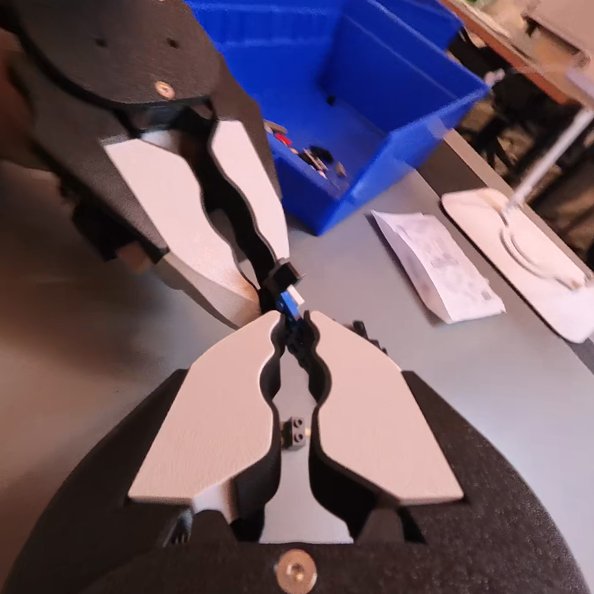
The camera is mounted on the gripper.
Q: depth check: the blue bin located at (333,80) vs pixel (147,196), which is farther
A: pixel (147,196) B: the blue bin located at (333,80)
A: B: the blue bin located at (333,80)
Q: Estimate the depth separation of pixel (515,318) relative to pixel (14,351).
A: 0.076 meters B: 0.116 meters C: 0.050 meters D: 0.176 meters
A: D: 0.176 meters
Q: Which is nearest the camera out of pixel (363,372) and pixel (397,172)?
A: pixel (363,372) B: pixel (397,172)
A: A: pixel (363,372)
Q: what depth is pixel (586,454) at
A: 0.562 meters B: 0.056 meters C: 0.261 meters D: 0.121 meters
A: C: 0.261 meters
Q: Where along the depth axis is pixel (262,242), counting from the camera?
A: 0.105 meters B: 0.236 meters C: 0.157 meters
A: C: 0.157 meters
